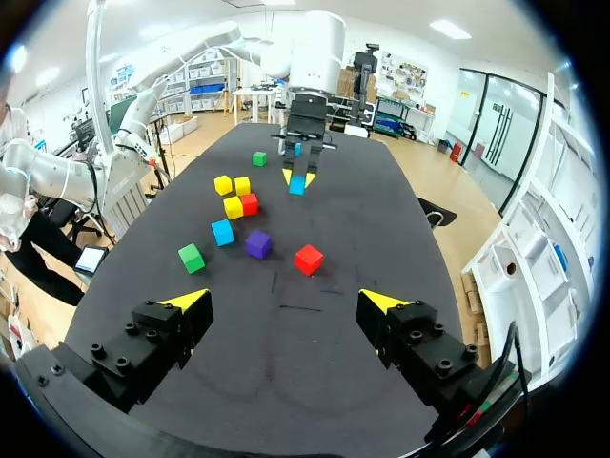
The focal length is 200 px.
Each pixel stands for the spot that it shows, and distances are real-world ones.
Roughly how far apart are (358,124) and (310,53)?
2570mm

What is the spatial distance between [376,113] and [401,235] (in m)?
3.994

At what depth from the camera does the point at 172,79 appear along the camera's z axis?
3484 millimetres

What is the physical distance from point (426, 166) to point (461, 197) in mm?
820

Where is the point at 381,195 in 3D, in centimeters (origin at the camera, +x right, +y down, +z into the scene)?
(22.6, -6.9, 47.4)

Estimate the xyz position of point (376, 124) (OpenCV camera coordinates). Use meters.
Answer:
(1.691, -1.962, 3.449)

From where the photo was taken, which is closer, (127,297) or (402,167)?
(127,297)

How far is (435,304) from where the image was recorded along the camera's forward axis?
255 millimetres

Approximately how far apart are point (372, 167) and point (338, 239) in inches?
13.99

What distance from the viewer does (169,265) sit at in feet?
0.944

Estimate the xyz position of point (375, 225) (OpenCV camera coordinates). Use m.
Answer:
(0.168, 0.007, 0.388)

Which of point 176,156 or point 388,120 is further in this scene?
point 388,120

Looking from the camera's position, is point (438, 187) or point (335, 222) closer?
point (335, 222)

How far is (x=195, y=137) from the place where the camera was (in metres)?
2.805

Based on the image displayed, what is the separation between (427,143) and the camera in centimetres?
362.8

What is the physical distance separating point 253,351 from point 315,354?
0.078 meters

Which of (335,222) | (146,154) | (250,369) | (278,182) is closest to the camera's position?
(250,369)

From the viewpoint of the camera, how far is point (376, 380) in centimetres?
17.9

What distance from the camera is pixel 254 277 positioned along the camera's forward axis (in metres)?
0.290

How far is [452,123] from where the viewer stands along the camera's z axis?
125.57 inches

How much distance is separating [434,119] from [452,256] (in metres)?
3.862

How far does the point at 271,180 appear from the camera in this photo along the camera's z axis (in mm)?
489

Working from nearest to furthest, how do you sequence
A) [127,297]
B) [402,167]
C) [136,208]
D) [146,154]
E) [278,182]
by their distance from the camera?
1. [127,297]
2. [278,182]
3. [146,154]
4. [136,208]
5. [402,167]
